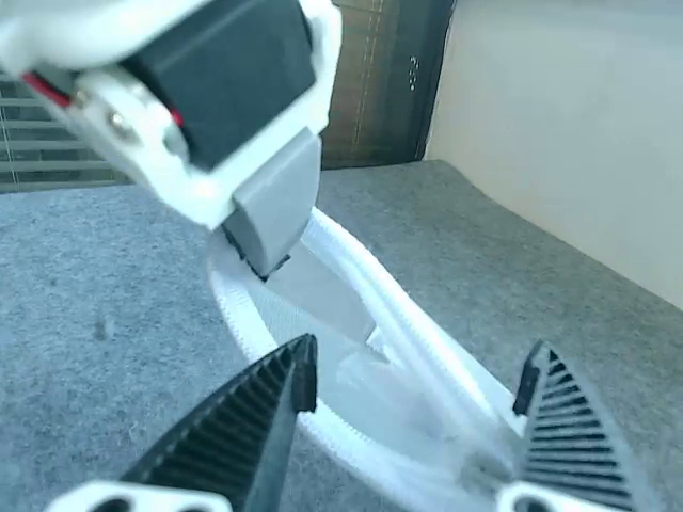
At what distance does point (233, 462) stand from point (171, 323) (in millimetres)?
273

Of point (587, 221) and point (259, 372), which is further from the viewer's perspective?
point (587, 221)

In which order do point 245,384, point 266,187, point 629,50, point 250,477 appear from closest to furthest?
1. point 250,477
2. point 245,384
3. point 266,187
4. point 629,50

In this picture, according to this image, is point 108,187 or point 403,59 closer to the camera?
point 108,187

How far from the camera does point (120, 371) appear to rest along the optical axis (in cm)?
28.7

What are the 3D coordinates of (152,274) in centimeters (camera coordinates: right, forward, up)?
(-16.2, 38.6, -1.4)

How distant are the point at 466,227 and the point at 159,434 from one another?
382 mm

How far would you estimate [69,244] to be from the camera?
0.41 meters

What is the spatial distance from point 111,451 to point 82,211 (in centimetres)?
30.1

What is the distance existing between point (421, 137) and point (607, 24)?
0.975 feet

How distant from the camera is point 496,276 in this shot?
445 mm

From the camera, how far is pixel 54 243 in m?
0.41

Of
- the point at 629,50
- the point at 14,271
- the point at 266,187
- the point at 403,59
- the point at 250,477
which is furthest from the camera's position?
the point at 403,59

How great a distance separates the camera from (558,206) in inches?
21.07

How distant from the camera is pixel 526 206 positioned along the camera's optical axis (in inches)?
22.67

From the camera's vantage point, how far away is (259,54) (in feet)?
0.38

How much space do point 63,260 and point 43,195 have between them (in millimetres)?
145

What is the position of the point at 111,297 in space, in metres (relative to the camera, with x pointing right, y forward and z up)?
(-0.179, 0.356, -0.030)

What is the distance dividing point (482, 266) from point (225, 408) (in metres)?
0.39

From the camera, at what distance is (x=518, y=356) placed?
34.5 cm

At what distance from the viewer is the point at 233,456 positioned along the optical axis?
0.09 metres

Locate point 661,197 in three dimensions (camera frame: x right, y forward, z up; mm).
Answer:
(279, 438, 53)

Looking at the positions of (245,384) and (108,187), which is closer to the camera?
(245,384)
